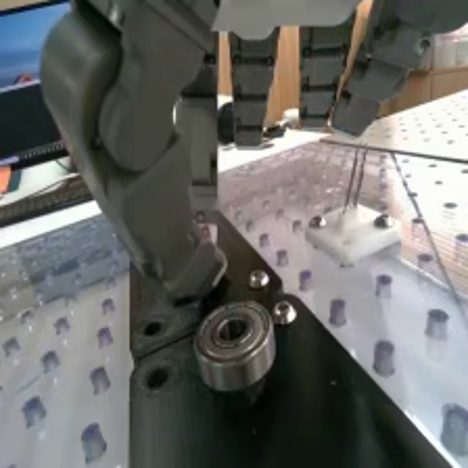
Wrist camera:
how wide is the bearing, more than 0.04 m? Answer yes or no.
No
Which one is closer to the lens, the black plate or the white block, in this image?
The black plate
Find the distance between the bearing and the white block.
About 0.099 m
